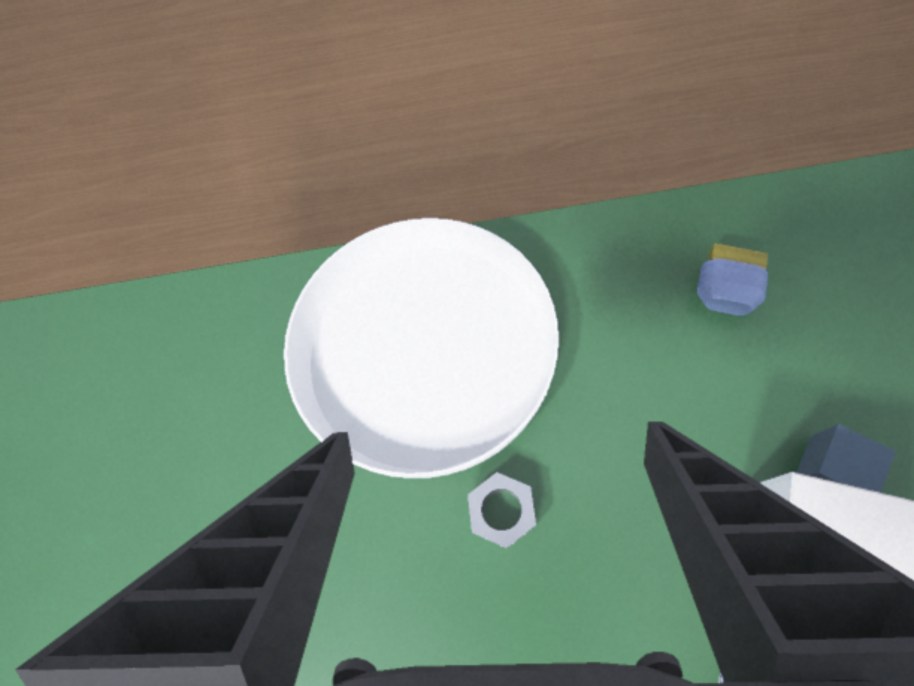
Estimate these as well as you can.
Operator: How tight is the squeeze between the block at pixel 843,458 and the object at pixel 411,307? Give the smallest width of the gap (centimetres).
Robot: 10.7
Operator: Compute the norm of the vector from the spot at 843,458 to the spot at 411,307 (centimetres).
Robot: 19.1
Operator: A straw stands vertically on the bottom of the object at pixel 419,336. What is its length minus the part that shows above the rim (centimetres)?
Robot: 1.8
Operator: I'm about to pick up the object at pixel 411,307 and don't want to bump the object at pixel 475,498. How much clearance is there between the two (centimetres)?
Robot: 0.7
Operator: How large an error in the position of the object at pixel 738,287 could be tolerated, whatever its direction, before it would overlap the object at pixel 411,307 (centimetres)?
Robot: 6.8
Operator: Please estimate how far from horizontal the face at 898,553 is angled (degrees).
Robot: 0
